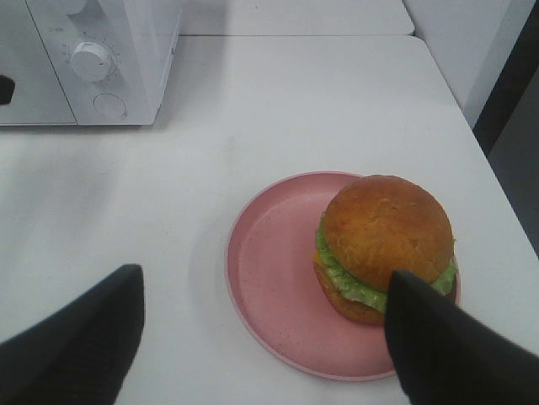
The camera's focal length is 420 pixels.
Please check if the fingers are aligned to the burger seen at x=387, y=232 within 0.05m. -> no
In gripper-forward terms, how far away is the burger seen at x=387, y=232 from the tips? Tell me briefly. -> Estimated 0.178m.
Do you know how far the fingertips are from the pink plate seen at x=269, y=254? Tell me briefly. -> Close to 0.288m.
